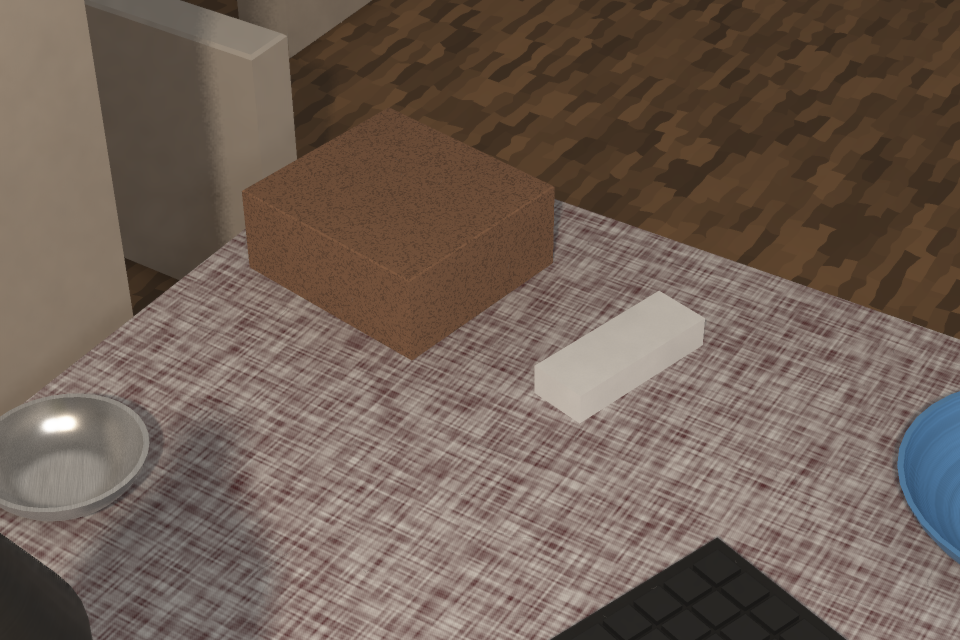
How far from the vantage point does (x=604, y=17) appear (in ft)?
8.985

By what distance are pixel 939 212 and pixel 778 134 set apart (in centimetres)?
26.0

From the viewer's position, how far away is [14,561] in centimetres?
53.1

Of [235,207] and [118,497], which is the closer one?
[118,497]

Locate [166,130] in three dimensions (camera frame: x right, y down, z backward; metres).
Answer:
(-0.356, -0.215, -2.084)

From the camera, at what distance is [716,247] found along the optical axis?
7.465 ft

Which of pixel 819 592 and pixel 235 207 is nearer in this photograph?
pixel 819 592

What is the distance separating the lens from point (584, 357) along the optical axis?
0.991m

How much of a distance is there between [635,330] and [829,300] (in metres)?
0.129

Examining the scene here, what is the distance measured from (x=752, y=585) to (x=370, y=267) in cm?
28.1

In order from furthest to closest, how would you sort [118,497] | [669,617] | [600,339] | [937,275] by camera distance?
[937,275], [600,339], [118,497], [669,617]

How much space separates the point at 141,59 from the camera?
204.2 centimetres

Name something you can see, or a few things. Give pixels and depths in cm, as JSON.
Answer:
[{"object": "bowl", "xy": [68, 455], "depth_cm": 95.5}, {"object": "block", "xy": [618, 356], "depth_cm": 99.2}]

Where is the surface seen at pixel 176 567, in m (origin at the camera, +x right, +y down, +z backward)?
(-0.148, 0.121, -0.896)

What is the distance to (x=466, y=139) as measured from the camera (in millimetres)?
2475

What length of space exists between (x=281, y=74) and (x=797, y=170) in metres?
0.758

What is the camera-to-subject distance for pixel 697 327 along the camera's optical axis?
3.336 feet

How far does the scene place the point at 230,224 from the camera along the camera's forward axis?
2.111 m
